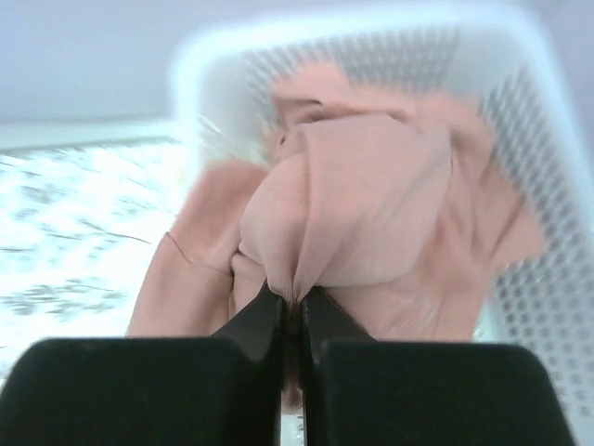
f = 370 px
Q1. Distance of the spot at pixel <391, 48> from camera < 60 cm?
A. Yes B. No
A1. A

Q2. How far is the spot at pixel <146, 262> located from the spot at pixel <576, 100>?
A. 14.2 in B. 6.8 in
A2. A

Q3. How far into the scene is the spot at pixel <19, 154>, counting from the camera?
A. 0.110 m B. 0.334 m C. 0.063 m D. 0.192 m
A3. B

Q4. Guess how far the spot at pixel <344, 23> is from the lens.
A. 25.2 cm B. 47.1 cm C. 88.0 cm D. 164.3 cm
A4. A

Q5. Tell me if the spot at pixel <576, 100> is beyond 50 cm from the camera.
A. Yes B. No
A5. B

